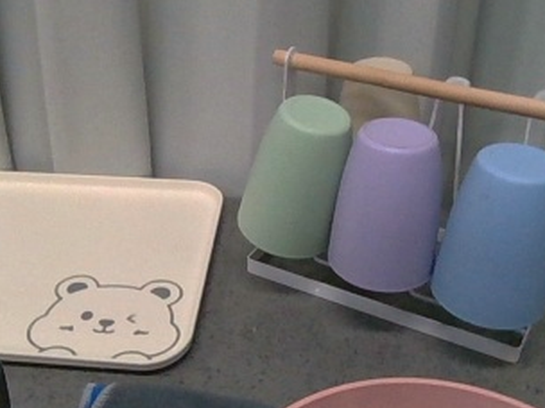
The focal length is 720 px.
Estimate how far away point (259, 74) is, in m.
0.655
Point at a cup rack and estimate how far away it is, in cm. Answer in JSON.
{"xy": [416, 310], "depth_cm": 53.8}
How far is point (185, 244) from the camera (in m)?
0.651
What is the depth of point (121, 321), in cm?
55.8
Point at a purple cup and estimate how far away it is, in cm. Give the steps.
Pixel: (389, 203)
Opposite edges: (375, 291), (402, 118)
Apparent span = √((402 - 375)² + (291 - 118)²) = 175 px
Real span ≈ 12.2 cm
Depth = focal length × real span / apparent span = 720 × 12.2 / 175 = 50.2 cm
